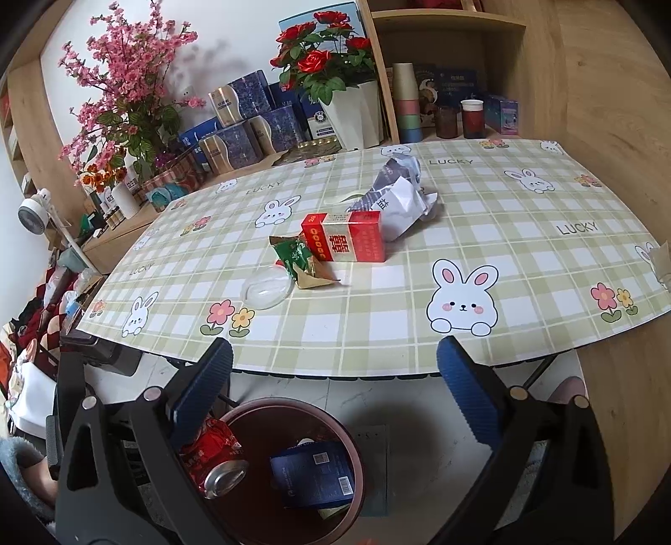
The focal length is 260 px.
[request] Let me know the depth of pixel (248, 202). Say it as you would aloud.
[reply] Fifty-two centimetres
[request] Estimate the distance from the camera to pixel (498, 395). Say it as you would aloud.
[reply] Six centimetres
[request] How far away from the viewer does pixel (167, 182) sit? Say it as you would aloud.
[reply] Seventy-five centimetres
[request] So how far away from us is pixel (312, 477) in this picture? Say it as you would aloud.
[reply] Thirty-six centimetres
[request] Pixel (305, 471) — depth? Say it as you would aloud.
[reply] Thirty-seven centimetres
